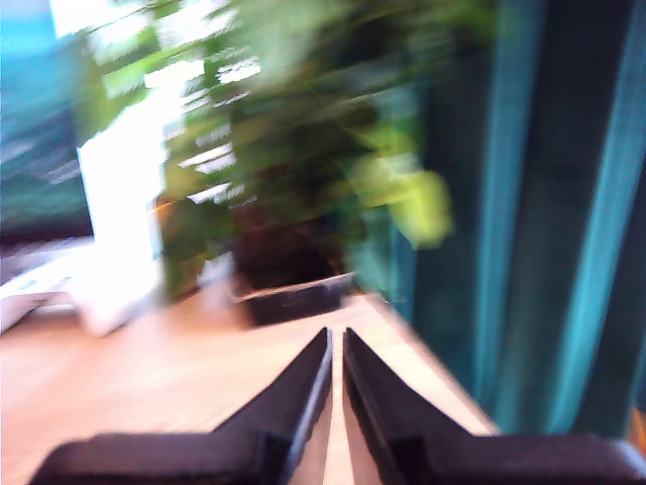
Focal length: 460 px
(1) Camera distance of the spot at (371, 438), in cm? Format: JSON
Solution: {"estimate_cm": 8.5}
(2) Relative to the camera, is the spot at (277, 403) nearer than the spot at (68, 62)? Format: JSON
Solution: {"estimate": true}
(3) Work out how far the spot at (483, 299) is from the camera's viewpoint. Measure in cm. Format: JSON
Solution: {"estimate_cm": 69.2}
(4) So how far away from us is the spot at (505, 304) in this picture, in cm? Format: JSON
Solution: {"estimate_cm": 69.1}
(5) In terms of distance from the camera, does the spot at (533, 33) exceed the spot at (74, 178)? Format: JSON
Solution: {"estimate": true}
